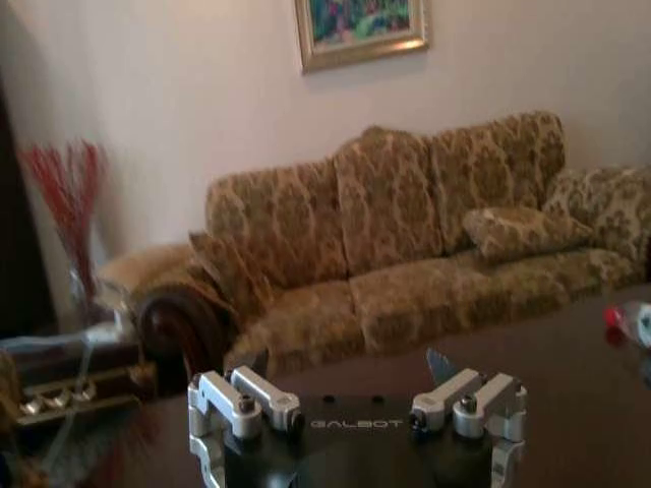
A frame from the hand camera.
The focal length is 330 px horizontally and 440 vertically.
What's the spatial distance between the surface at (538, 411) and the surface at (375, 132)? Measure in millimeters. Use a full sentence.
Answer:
Measured in 3D, the distance from the surface at (538, 411) to the surface at (375, 132) is 1609 mm.
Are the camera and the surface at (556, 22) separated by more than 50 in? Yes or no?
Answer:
Yes.
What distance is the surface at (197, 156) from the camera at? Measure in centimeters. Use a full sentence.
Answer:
The z-distance from the camera to the surface at (197, 156) is 205.6 cm.
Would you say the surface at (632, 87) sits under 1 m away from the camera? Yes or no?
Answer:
No.
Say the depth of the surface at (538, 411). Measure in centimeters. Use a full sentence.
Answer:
In this image, the depth of the surface at (538, 411) is roughly 55.0 cm.
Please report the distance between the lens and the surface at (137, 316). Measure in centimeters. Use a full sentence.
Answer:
The estimated depth of the surface at (137, 316) from the camera is 124.0 cm.
